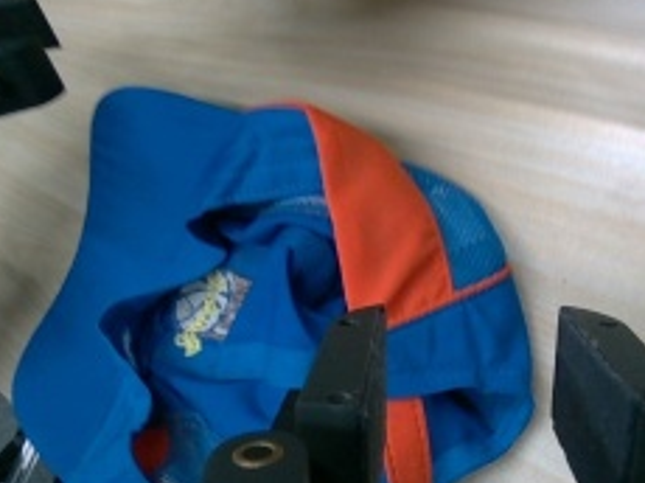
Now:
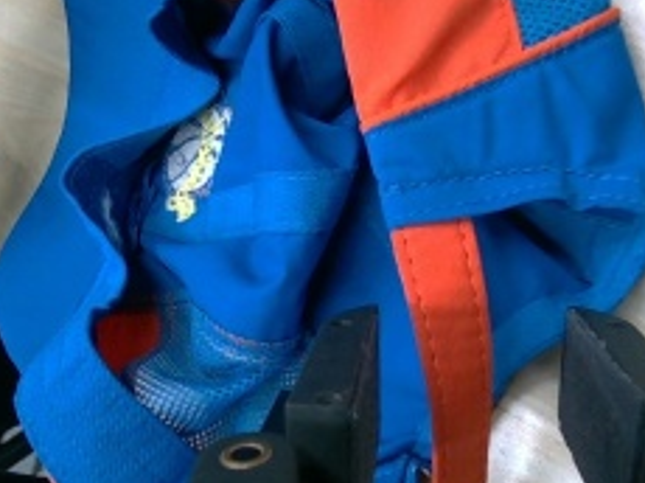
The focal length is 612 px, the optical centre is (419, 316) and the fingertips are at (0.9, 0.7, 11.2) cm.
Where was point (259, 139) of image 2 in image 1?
[270, 314]
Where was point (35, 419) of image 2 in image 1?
out of view
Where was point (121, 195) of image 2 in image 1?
[137, 329]
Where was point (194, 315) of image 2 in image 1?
[206, 434]
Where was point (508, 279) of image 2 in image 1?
[442, 431]
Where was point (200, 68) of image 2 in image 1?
[213, 245]
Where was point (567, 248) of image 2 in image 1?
[479, 408]
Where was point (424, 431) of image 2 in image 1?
out of view
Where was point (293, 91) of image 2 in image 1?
[298, 289]
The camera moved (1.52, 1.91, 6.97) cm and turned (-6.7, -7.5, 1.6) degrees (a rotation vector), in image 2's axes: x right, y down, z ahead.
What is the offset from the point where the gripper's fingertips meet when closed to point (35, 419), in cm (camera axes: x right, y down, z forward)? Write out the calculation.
In image 1: out of view, so can't triangulate
Depth ~ 16.1 cm
Right of the camera = (x - centre x) * depth / focal length = (35 - 419) * 16.1 / 612 = -10.1 cm
Down from the camera = (y - centre y) * depth / focal length = (419 - 316) * 16.1 / 612 = 2.7 cm
Offset = (right, down, depth) - fingertips = (-10.1, 2.7, 16.1) - (0.9, 0.7, 11.2) = (-11.0, 2.0, 4.9) cm
Between the fingers? no
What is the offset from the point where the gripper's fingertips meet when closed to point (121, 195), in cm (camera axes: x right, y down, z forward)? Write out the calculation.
In image 1: (137, 329)
Lens distortion: small
Without the rotation = (137, 329) rotated by (6.7, 7.5, -1.6) degrees = (228, 265)
Shift in x = 228 - 121 = 107 px
Pixels from centre = 228 - 419 = -191 px
Depth = (focal length * move right - pixels from centre * move ahead) / shift = (612 * 1.52 - (-191) * 6.97) / 107 = (930.24 - (-1331.27)) / 107 = 2261.51 / 107 = 21.1 cm
Right of the camera = (x - centre x) * depth / focal length = (121 - 419) * 21.1 / 612 = -10.3 cm
Down from the camera = (y - centre y) * depth / focal length = (195 - 316) * 21.1 / 612 = -4.2 cm
Offset = (right, down, depth) - fingertips = (-10.3, -4.2, 21.1) - (0.9, 0.7, 11.2) = (-11.2, -4.9, 9.9) cm
Between the fingers? no
